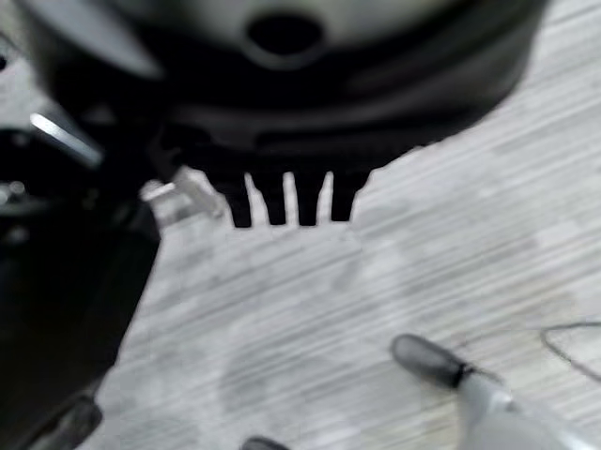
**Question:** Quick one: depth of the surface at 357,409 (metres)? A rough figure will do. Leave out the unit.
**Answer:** 0.57

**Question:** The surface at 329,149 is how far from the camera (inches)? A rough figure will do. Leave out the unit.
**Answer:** 3

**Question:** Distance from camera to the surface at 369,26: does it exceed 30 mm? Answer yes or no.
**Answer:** yes

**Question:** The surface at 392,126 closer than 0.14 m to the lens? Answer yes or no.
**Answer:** yes

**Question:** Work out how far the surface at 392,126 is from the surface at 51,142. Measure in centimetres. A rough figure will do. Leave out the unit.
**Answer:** 7

